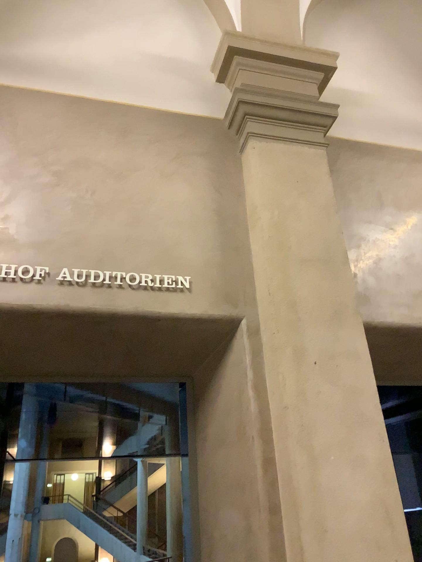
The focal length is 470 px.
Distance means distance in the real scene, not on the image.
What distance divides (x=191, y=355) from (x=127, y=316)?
1.78ft

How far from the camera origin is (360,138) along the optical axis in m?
3.58

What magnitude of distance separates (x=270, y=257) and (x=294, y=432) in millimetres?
952

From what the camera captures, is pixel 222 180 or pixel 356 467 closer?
pixel 356 467

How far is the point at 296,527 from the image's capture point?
2053 millimetres

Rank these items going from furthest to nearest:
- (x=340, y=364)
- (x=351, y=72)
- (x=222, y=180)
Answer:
(x=351, y=72), (x=222, y=180), (x=340, y=364)

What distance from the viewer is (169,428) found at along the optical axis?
2930 millimetres

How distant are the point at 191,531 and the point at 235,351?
110 centimetres

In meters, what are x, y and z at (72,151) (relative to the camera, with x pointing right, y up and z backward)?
(-0.83, 0.75, -2.82)

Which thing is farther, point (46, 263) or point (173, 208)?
point (173, 208)

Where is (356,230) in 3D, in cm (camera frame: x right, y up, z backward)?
(98, 30, -314)

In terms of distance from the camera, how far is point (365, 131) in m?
3.63

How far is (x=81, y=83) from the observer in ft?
10.1

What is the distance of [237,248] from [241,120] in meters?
0.89

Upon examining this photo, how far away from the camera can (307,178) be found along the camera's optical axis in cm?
298

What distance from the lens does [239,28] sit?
11.3ft

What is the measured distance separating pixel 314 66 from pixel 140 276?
2.05 metres

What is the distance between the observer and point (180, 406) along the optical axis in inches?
116

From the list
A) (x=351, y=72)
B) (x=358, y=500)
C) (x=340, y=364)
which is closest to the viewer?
(x=358, y=500)

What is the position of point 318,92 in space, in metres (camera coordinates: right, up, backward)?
(0.79, 1.32, -3.39)

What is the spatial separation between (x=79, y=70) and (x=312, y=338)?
7.60ft

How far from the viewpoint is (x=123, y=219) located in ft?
8.87

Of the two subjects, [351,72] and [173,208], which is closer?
[173,208]
